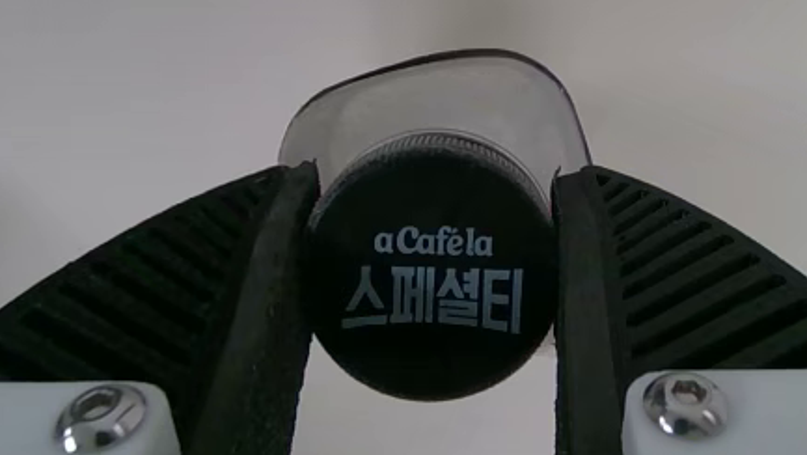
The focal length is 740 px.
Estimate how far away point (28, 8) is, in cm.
31.6
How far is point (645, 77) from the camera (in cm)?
33.1
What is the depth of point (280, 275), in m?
0.093
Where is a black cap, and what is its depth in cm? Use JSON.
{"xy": [433, 278], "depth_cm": 10.4}
